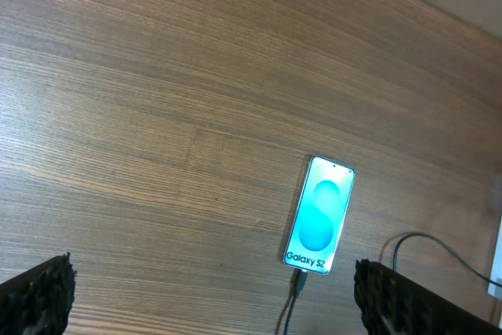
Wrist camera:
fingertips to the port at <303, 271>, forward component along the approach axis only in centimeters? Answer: 22.3 cm from the fingertips.
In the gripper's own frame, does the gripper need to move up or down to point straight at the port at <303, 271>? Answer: It's down.
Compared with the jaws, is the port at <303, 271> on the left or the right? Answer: Right.
